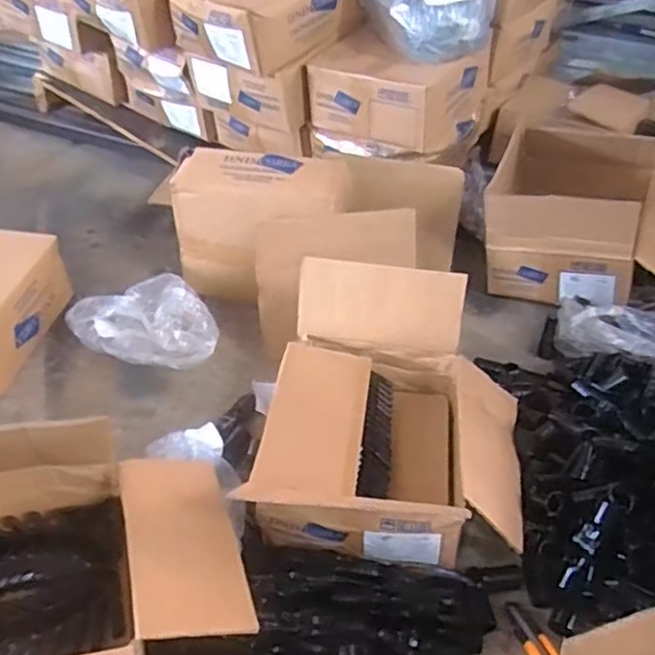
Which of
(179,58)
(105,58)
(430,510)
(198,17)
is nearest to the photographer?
(430,510)

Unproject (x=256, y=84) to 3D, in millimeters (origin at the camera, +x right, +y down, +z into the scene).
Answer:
(-148, -505, 1408)

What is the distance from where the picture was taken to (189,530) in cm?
81.6

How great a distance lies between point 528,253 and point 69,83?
1.295 metres

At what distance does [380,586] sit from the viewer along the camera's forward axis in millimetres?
869

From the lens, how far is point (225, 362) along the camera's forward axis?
1.256 m

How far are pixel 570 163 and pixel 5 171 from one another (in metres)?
1.457

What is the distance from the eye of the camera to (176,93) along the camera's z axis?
1.661 meters

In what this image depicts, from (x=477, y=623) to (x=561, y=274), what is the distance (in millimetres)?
744

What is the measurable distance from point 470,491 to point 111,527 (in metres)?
0.465

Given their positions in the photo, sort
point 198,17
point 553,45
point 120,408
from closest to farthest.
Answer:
1. point 120,408
2. point 198,17
3. point 553,45

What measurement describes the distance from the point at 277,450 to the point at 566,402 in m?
0.476

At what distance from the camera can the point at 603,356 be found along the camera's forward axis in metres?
1.164

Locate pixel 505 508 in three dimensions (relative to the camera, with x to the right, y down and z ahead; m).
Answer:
(0.238, 0.242, 0.905)

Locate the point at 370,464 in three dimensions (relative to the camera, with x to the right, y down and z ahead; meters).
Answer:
(0.064, 0.203, 1.006)

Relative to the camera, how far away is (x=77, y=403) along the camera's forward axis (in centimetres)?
115.0

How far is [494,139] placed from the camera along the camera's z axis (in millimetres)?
1736

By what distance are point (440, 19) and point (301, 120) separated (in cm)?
35.2

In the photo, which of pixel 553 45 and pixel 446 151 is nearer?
pixel 446 151

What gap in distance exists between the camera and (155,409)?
1152 mm

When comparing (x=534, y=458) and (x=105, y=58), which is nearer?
(x=534, y=458)

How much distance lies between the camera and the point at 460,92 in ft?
4.804

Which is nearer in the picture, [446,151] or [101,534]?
[101,534]
